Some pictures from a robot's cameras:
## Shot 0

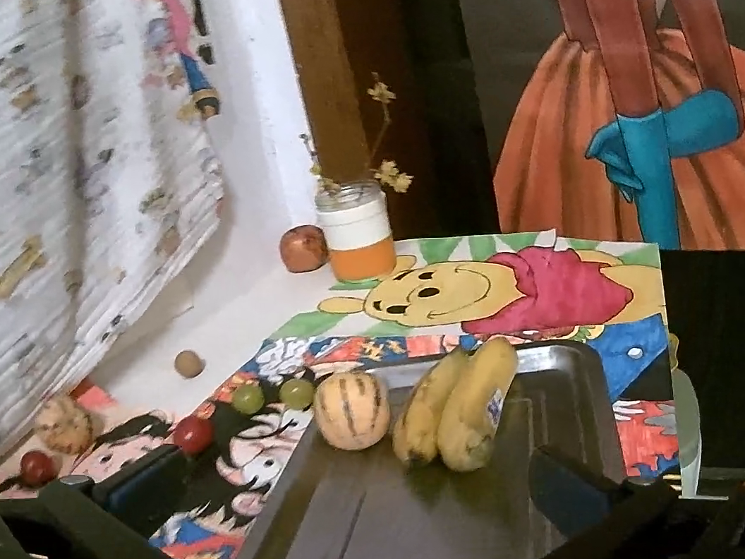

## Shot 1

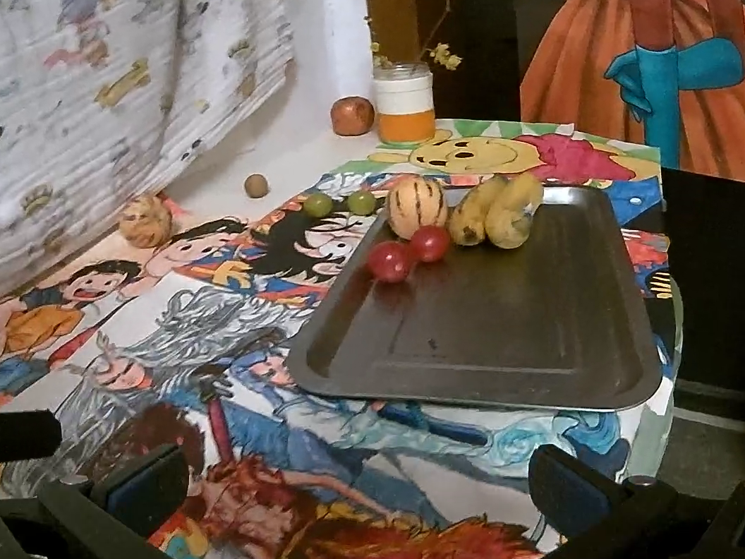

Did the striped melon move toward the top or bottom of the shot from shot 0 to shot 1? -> top
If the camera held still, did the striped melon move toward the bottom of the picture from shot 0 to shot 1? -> no
